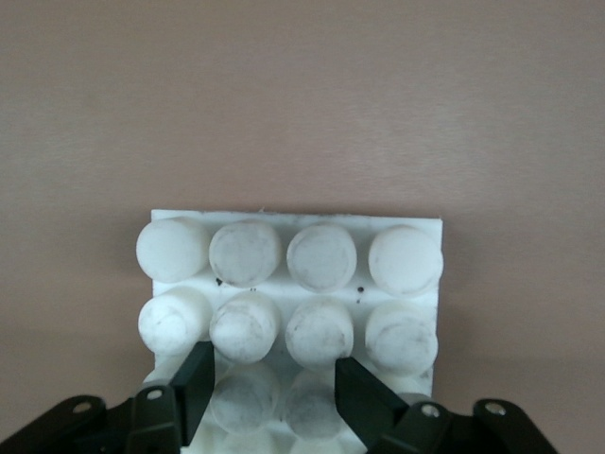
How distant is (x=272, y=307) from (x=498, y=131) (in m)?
0.117

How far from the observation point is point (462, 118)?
150 millimetres

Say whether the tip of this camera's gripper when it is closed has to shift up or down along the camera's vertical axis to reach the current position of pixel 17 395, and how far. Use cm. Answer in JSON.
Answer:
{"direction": "down", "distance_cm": 2.7}

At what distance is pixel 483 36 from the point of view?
147 mm

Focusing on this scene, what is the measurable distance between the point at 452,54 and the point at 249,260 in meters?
0.117

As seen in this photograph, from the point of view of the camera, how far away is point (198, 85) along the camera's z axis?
0.163 metres

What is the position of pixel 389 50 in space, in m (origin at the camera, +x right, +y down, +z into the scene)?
(0.035, -0.074, 0.152)

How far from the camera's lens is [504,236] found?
15.2 cm

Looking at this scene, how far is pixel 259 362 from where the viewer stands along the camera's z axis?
0.152m

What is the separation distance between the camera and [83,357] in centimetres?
18.1

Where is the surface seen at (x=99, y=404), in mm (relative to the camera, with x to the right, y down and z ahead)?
(-61, 52, 108)

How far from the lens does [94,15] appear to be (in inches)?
6.53

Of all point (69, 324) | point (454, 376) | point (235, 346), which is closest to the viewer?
point (235, 346)

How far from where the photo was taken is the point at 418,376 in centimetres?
14.7

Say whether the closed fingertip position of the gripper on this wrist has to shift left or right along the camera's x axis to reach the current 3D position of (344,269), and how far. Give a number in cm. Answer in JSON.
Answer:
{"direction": "right", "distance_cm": 2.5}

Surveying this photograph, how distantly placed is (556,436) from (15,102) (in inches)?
11.43

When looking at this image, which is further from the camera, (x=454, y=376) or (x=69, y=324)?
(x=69, y=324)

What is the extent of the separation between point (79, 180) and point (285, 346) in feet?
0.410

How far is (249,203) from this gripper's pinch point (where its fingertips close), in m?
0.072

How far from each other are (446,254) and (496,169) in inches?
1.60

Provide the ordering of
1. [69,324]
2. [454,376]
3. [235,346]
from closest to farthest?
[235,346] → [454,376] → [69,324]

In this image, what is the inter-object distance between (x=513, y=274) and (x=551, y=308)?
0.021 m

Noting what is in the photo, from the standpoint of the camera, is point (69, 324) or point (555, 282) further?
point (69, 324)

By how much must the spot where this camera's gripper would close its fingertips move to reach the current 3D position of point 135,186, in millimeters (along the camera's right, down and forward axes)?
(-68, -79, 7)

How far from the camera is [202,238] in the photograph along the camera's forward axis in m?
0.145

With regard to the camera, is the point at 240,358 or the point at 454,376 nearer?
the point at 240,358

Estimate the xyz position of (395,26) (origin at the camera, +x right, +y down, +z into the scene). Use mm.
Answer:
(38, -84, 150)
